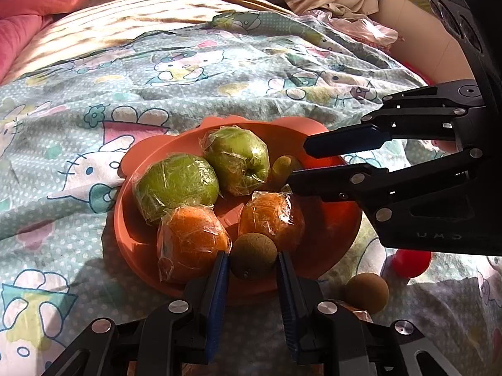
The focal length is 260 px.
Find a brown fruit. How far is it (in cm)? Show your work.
Location: (253, 255)
Opposite edges: (229, 256), (277, 256)
Span in the image = 277 - 229 = 48 px
Real span ≈ 2.2 cm
Distance = focal length × real span / span in the image = 260 × 2.2 / 48 = 11.9 cm
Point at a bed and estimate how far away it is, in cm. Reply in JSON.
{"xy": [210, 71], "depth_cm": 27.0}
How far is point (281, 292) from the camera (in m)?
0.100
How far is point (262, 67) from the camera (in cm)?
28.6
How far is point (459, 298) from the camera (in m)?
0.134
